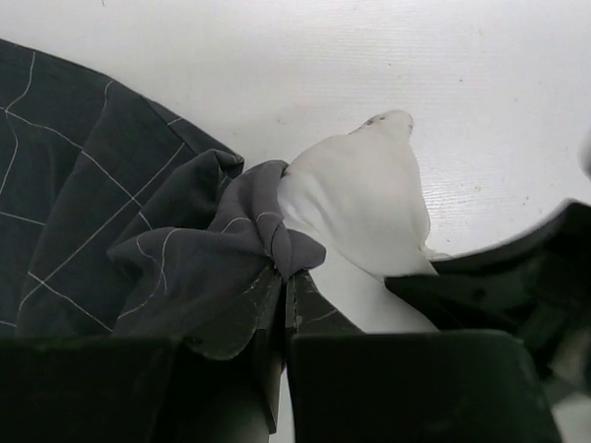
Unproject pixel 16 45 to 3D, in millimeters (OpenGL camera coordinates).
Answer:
(-268, 169, -373)

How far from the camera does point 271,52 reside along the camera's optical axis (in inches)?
15.39

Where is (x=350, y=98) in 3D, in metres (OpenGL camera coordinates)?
(0.055, 0.124, -0.389)

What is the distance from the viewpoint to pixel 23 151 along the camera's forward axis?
35.8cm

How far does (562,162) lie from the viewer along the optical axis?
39.4 cm

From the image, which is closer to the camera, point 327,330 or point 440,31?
point 327,330

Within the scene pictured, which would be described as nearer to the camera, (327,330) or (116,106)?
(327,330)

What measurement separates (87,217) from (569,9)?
21.10 inches

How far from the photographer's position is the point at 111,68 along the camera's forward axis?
0.384 metres

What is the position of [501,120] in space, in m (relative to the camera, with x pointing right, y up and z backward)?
(0.213, 0.104, -0.394)

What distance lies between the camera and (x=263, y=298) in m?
0.102

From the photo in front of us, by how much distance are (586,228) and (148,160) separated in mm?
325

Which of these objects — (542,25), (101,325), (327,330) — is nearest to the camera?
(327,330)

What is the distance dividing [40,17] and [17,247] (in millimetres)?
231

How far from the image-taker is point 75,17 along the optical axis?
38.7 cm

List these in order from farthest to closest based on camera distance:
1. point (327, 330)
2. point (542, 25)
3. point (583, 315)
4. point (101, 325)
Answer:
1. point (542, 25)
2. point (101, 325)
3. point (583, 315)
4. point (327, 330)

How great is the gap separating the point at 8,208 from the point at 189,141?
17.2 cm

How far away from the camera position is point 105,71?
15.09 inches

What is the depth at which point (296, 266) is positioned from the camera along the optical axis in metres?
0.139

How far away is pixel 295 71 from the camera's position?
15.34 inches

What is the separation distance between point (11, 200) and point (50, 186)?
0.038 m

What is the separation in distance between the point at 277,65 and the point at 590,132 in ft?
1.098
